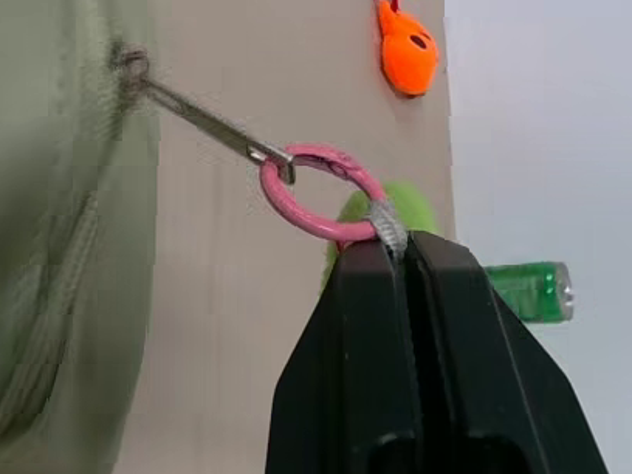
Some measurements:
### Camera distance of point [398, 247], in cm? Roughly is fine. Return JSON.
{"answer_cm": 9}

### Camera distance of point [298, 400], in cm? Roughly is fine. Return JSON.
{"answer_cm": 7}

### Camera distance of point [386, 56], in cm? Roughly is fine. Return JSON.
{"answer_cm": 59}

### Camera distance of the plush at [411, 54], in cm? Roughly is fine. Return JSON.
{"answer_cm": 59}

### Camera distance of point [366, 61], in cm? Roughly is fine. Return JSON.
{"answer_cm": 57}

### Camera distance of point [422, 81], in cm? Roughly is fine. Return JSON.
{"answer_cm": 61}

